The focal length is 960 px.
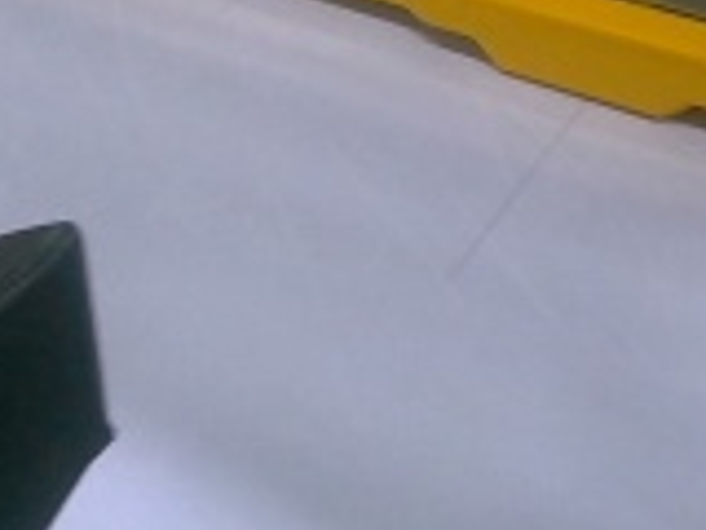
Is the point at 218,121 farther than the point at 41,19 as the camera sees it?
No

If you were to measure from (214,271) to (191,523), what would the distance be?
64 millimetres

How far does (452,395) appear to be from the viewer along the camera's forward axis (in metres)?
0.196

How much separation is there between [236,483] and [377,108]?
11.7 cm

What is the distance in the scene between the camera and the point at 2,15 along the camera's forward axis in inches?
12.33

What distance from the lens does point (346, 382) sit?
0.661ft

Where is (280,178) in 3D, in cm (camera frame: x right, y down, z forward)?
(-1.8, -2.2, 24.7)

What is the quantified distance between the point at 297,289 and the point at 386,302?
0.81 inches

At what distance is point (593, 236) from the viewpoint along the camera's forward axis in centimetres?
22.2

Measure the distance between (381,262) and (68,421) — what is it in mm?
139

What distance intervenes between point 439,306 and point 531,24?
0.087 meters

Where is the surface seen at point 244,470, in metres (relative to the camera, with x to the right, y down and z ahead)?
(-0.020, 0.039, 0.190)

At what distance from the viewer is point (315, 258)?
0.745 ft

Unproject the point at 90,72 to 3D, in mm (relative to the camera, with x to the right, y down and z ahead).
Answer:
(-75, -56, 288)

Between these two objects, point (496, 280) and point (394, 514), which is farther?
point (496, 280)

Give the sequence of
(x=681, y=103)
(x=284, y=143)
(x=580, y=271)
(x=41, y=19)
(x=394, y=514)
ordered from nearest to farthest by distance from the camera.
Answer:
(x=394, y=514), (x=580, y=271), (x=681, y=103), (x=284, y=143), (x=41, y=19)

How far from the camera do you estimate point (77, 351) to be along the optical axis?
9.0 centimetres

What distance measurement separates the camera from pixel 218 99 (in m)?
0.273

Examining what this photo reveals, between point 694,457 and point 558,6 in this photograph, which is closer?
point 694,457

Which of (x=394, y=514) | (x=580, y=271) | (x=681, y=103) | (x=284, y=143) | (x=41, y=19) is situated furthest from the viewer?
(x=41, y=19)

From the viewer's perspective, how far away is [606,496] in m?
0.177

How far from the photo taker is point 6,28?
1.014 feet

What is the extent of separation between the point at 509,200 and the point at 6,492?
6.69 inches
